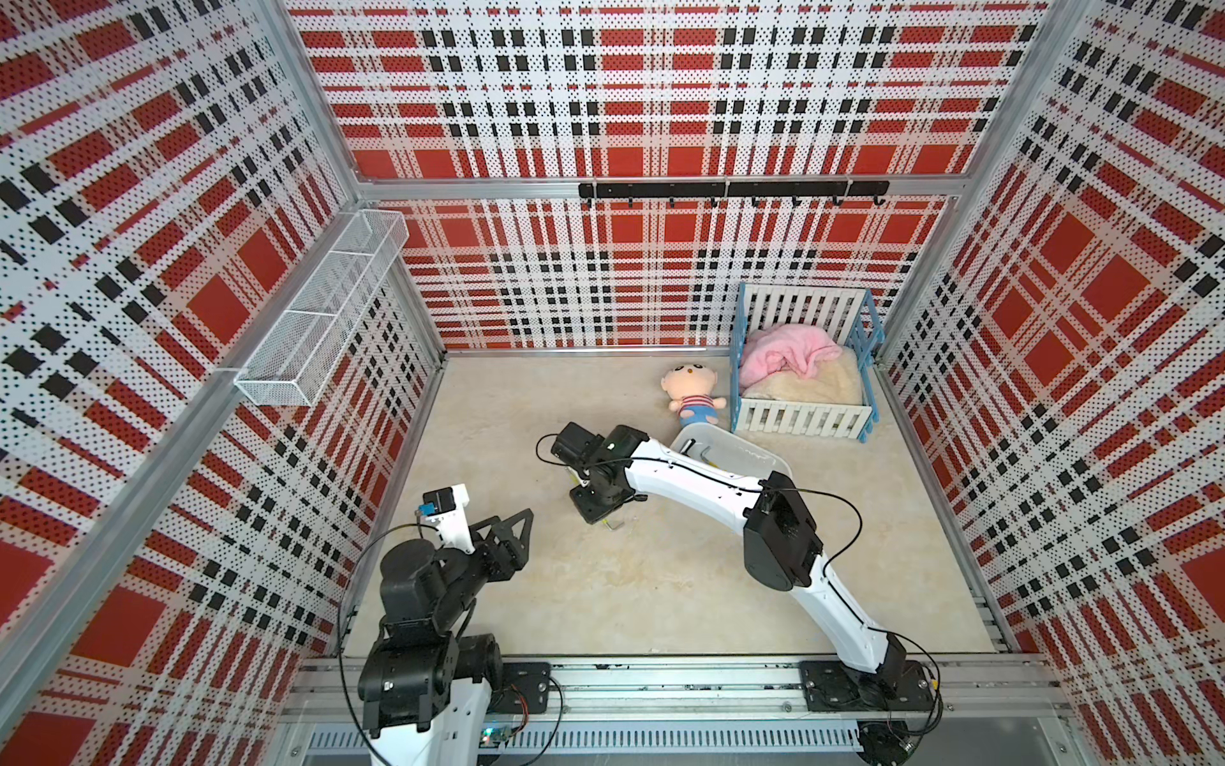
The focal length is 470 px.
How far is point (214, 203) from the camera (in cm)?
62.5
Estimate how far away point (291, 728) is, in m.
0.72
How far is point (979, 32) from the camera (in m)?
0.74
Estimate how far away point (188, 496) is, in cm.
58.7
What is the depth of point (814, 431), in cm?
104.9
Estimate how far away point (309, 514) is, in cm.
79.9
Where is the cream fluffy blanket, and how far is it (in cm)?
(839, 382), 105.9 cm
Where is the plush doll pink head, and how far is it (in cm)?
(689, 387), 106.8 cm
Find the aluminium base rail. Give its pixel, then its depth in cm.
(558, 713), 72.2 cm
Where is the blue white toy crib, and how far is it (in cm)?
(802, 358), 101.5 cm
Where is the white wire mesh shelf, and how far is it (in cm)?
(290, 366), 69.5 cm
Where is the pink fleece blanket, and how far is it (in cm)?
(769, 347), 101.9 cm
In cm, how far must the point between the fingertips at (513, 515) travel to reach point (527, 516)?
4.0
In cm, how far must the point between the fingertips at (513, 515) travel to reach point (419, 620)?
22.0
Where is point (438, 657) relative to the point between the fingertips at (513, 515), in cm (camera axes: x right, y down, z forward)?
-2.1, 9.5, -21.5
